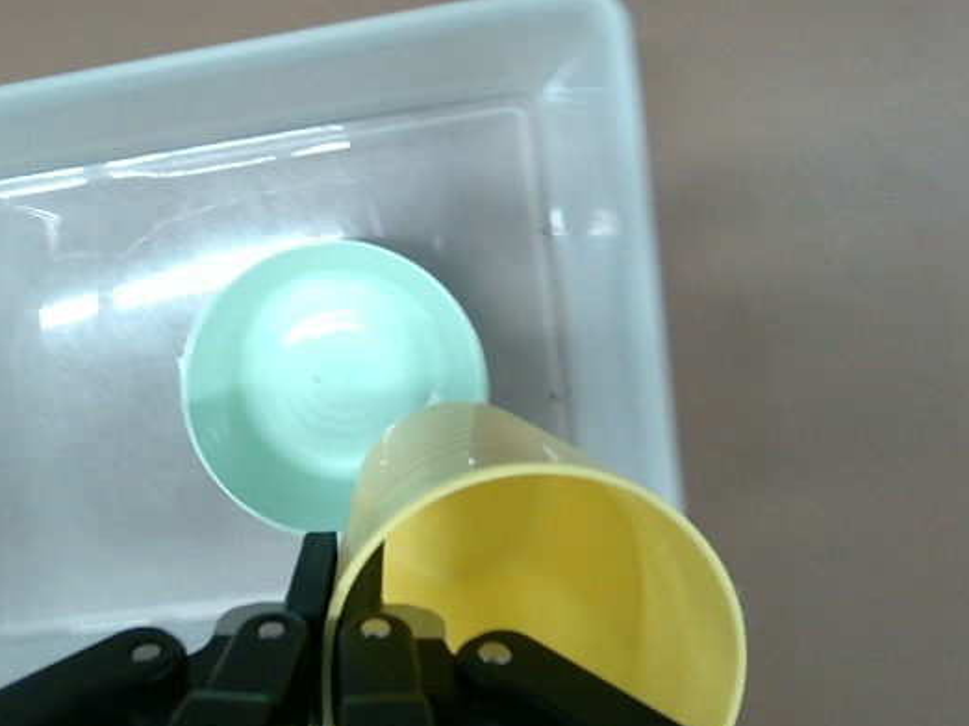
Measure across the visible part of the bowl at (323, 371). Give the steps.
Actual span ≈ 12.8 cm
Edge pixels: (209, 474), (431, 275)
Span in the image = sqrt((431 - 209)^2 + (474 - 275)^2) = 298 px
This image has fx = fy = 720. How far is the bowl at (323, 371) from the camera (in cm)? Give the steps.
Depth = focal length * actual span / span in the image = 720 * 12.8 / 298 = 30.9 cm
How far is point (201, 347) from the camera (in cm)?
32.3
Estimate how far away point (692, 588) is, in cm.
14.3
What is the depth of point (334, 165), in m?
0.315
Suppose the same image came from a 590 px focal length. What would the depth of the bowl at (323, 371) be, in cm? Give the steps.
Depth = focal length * actual span / span in the image = 590 * 12.8 / 298 = 25.3 cm
